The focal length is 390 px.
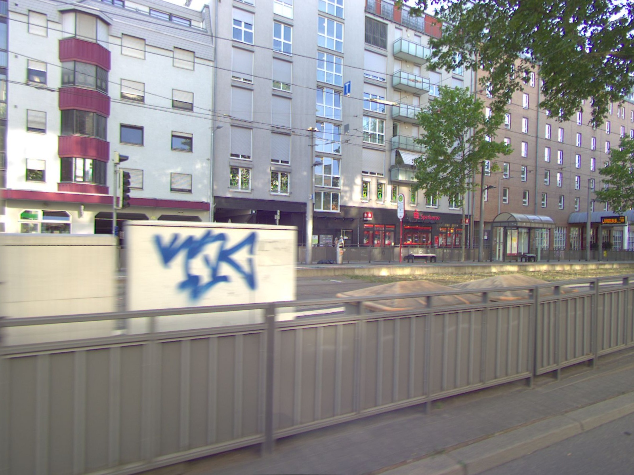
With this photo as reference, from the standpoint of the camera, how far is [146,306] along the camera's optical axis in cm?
230

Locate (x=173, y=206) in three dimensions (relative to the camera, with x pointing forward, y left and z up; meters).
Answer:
(25.49, 9.55, 1.98)

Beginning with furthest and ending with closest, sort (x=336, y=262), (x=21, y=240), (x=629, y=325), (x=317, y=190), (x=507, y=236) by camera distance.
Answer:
1. (x=317, y=190)
2. (x=507, y=236)
3. (x=21, y=240)
4. (x=336, y=262)
5. (x=629, y=325)

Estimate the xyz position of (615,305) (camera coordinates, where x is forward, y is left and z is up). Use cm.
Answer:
(487, -359, -79)

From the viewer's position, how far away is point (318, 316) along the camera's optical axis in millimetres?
7168

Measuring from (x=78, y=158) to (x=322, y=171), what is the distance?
19265mm

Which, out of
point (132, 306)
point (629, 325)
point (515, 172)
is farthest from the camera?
point (515, 172)

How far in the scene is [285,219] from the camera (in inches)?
1371

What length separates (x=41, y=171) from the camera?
73.5 ft

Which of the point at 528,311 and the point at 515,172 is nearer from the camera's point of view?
the point at 528,311

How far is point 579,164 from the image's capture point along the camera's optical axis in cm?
5504

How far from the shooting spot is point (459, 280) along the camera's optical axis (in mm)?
15908

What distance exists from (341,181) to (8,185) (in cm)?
2339

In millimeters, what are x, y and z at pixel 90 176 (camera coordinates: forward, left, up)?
(23139, 13764, 3582)

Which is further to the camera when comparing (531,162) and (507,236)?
(531,162)

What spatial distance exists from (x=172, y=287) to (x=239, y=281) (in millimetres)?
440

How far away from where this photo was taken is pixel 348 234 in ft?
118

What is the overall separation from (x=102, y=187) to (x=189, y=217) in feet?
23.8

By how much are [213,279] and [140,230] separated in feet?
101

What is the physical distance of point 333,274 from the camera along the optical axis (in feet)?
52.6

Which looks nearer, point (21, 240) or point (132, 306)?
point (132, 306)

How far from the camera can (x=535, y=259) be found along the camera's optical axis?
28861 millimetres

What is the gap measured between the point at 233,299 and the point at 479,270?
20.5 meters
